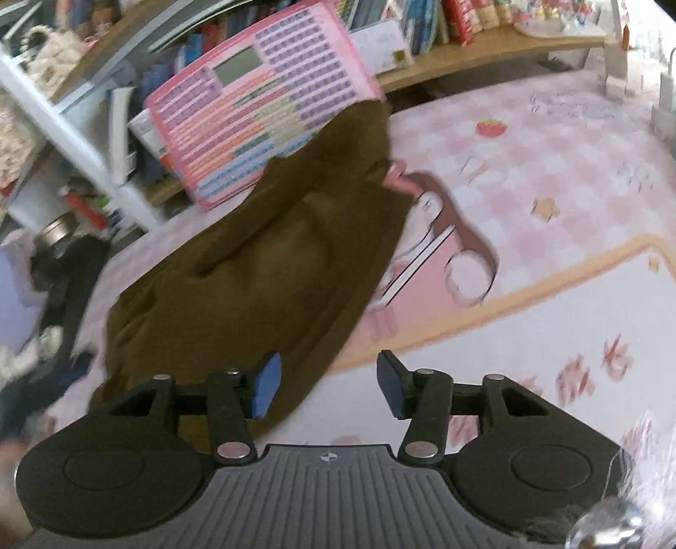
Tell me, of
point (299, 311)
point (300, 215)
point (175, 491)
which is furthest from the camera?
point (300, 215)

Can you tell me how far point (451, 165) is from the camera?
0.983 feet

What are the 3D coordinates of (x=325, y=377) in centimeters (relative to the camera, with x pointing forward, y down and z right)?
(22.9, 7.6, -0.9)

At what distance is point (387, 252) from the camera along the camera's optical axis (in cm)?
26.4

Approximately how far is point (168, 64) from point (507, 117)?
19.66 inches

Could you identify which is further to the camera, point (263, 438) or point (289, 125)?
point (289, 125)

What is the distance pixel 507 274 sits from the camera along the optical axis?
0.702ft

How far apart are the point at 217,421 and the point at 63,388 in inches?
23.63

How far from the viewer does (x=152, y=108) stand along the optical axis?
1.242 ft

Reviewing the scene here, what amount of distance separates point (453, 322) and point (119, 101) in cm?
52.3

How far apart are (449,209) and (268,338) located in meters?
0.191

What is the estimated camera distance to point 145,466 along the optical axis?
0.144 feet

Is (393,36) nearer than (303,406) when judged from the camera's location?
No

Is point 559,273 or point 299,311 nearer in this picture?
point 559,273

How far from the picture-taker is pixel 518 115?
0.994ft

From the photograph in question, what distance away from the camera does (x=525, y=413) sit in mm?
70

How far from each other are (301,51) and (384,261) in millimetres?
315

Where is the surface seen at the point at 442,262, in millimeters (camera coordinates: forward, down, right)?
(243, -9, 82)

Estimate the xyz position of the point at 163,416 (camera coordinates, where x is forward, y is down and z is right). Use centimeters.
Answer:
(6.3, 3.4, -4.2)

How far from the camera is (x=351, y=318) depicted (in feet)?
0.796

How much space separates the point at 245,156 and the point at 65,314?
0.469 meters

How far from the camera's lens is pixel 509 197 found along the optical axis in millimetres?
249

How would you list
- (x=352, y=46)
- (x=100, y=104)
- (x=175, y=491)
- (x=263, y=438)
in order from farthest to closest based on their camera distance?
1. (x=100, y=104)
2. (x=352, y=46)
3. (x=263, y=438)
4. (x=175, y=491)
